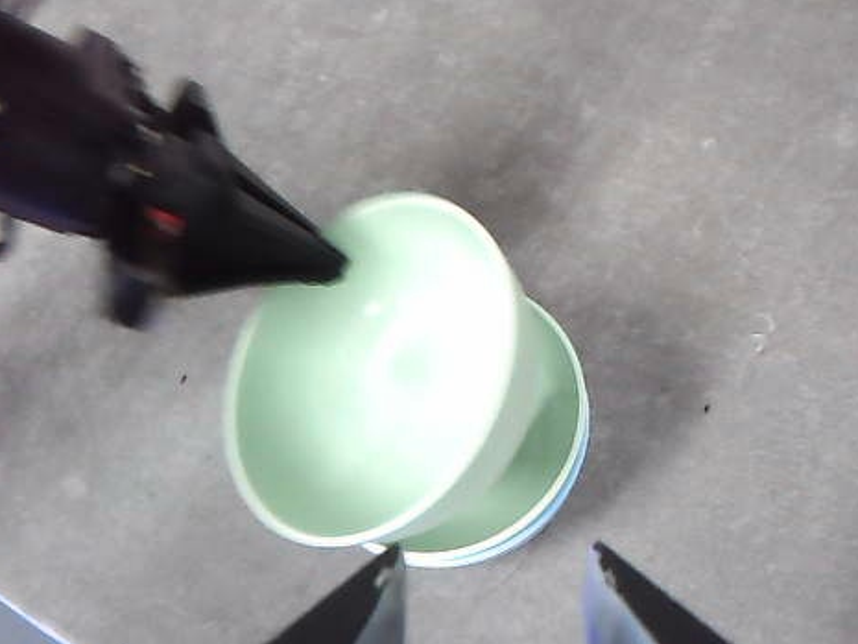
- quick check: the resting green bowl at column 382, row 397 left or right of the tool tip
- Left.
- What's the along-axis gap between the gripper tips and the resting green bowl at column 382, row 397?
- 21.9 centimetres.
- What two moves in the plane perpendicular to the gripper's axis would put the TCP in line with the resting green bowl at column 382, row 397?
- 4.9 centimetres left; 5.4 centimetres down.
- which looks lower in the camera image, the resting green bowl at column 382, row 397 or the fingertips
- The fingertips.
